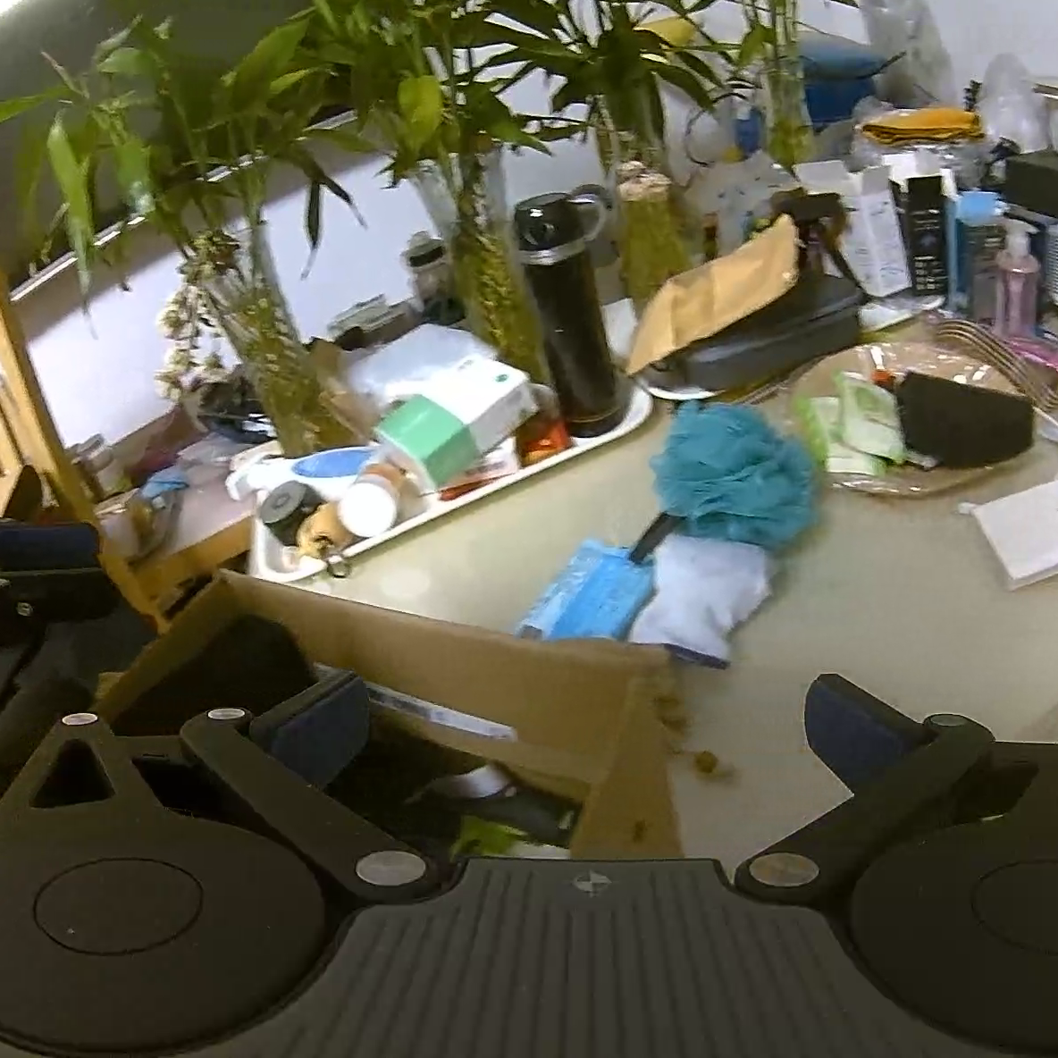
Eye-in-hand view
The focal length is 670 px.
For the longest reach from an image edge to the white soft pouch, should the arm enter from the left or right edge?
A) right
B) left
B
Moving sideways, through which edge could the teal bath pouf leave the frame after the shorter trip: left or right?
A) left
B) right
B
